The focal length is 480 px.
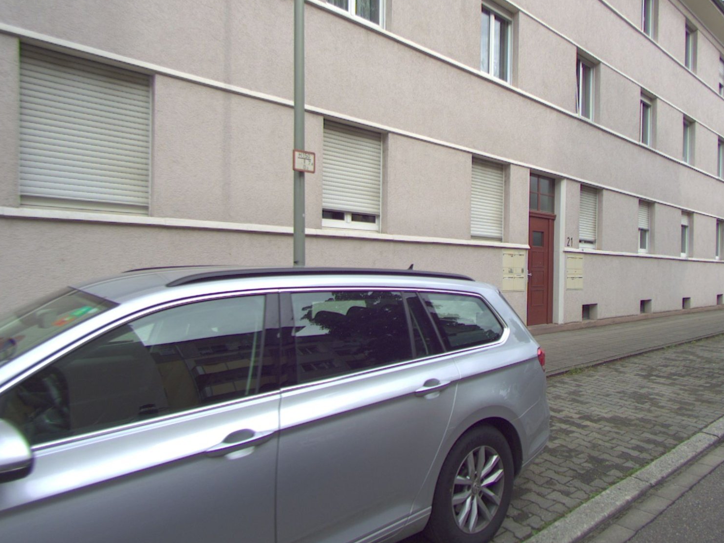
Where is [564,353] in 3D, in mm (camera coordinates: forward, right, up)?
(7963, 3388, -1317)

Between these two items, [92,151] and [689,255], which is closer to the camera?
[92,151]

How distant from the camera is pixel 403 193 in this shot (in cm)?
767

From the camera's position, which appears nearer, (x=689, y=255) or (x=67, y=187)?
(x=67, y=187)

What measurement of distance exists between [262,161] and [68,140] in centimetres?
206

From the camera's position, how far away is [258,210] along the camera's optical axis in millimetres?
6124

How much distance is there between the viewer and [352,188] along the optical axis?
721cm

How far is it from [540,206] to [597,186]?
99.9 inches

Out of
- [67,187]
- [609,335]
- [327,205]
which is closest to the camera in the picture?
[67,187]

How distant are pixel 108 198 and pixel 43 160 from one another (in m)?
0.64

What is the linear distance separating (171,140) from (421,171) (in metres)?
3.94

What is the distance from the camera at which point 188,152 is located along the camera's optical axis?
18.3 feet

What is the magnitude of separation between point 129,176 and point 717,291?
19.9 metres

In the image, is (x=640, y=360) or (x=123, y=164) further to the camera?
(x=640, y=360)

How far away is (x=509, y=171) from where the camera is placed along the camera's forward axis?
942cm

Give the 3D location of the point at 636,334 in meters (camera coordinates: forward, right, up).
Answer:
(10.23, 5.94, -1.32)

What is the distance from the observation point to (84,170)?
510 cm

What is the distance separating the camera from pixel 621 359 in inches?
310

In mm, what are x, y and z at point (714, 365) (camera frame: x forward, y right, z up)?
(7488, 5617, -1441)

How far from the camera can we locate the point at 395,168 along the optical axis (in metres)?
7.49

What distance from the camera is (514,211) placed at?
373 inches

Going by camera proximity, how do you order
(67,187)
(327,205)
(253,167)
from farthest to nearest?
(327,205)
(253,167)
(67,187)

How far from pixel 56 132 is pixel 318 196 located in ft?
9.88
